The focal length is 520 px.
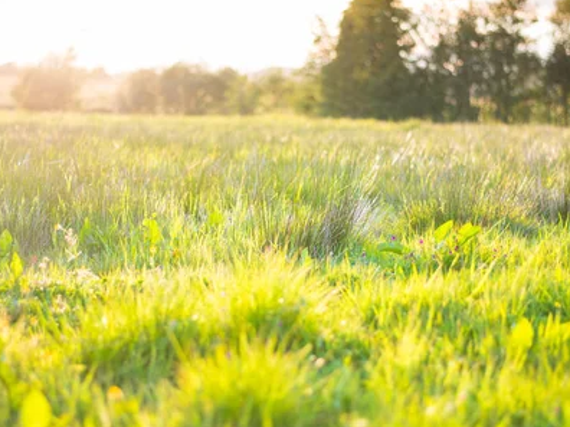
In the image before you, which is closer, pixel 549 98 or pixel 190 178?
pixel 190 178

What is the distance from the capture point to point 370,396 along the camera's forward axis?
59.3 inches

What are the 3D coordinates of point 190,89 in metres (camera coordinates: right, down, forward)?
(-10.81, -14.19, 59.22)

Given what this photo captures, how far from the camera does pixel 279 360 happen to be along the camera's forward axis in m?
1.51

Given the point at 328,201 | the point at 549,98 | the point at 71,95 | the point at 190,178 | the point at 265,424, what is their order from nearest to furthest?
the point at 265,424
the point at 328,201
the point at 190,178
the point at 549,98
the point at 71,95

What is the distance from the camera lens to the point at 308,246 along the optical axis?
318cm

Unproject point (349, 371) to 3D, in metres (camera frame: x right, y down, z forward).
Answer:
(0.19, 0.47, 1.58)

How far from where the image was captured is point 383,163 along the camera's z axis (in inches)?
216

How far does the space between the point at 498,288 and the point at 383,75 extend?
38457mm

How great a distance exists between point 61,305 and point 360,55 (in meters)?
40.5

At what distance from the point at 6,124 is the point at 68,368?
11.3 meters

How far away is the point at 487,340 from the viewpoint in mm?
1821

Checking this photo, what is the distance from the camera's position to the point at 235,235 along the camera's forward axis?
3.00m

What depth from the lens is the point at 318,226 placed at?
3230 mm

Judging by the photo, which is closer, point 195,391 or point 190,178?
point 195,391

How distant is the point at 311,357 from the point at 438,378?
0.39 meters

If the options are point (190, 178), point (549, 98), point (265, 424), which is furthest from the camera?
point (549, 98)

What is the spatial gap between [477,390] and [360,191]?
7.77ft

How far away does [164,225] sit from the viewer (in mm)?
3377

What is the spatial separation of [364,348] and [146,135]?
8.43m

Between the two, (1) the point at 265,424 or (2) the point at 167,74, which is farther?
(2) the point at 167,74

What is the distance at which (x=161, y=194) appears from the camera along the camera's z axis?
4.06m

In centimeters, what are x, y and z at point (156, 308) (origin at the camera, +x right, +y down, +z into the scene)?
(-47, 34, 190)
